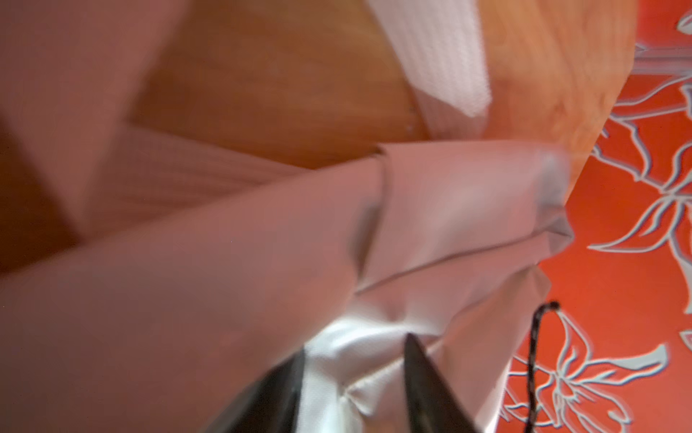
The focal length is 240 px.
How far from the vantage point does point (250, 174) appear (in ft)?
0.221

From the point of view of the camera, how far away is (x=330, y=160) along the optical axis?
0.275ft

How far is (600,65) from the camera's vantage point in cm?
28.9

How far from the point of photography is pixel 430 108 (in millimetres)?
109

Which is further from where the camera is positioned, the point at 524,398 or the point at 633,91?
the point at 524,398

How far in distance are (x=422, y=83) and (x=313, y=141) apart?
0.179ft

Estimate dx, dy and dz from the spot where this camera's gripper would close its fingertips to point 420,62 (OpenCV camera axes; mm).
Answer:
(27, -104, 0)

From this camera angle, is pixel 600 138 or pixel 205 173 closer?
pixel 205 173

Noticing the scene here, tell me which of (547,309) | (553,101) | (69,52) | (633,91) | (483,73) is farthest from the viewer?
(547,309)

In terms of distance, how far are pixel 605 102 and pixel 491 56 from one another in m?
0.446

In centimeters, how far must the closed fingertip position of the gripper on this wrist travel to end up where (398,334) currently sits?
2.3

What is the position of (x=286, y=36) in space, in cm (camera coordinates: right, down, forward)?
(-1.6, -4.1, 6.1)

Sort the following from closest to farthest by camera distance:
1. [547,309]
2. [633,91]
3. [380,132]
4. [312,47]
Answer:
1. [312,47]
2. [380,132]
3. [633,91]
4. [547,309]

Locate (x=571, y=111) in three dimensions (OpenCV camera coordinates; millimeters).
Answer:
(249, -102, 274)

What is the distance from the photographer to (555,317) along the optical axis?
606 millimetres

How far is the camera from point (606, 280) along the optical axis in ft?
1.759

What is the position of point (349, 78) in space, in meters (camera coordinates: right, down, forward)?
(-0.001, -0.039, 0.077)

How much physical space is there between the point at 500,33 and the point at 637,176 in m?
0.633

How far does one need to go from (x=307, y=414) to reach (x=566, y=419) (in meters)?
0.853

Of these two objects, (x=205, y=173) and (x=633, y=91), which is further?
(x=633, y=91)

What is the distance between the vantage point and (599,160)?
21.08 inches

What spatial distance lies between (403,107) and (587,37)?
248 mm

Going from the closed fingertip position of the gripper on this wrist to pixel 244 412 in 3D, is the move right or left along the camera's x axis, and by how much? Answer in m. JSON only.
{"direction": "left", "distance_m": 0.026}

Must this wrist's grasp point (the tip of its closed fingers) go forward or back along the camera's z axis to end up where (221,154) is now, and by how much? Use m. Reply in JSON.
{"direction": "back", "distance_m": 0.033}

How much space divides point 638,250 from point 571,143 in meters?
0.375

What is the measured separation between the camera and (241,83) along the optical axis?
0.193 ft

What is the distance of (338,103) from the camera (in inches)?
3.06
